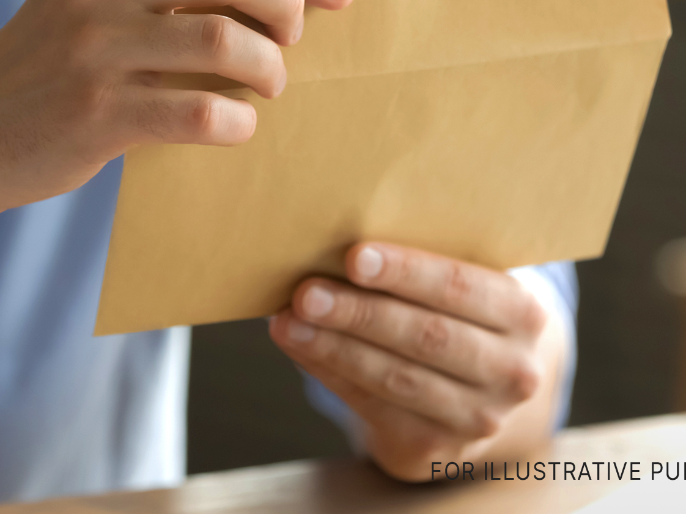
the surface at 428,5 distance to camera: 587 millimeters
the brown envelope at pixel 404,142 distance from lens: 611 millimeters
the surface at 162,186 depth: 591 millimeters
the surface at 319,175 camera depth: 611 millimeters
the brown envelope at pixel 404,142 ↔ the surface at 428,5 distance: 52 millimeters
